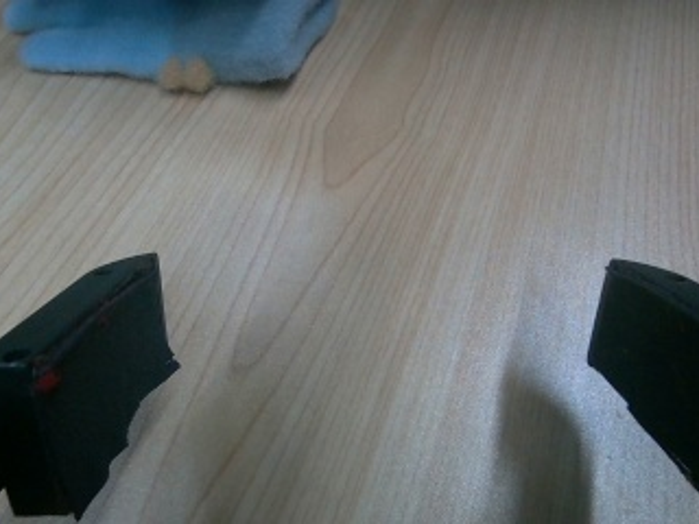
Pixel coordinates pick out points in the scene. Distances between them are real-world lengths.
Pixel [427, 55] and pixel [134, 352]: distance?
5.7 in

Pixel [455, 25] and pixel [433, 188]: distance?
3.3 in

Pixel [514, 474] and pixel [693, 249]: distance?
3.1 in

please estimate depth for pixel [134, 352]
3.1 in

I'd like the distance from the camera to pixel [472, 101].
6.2 in

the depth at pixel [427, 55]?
6.7 in

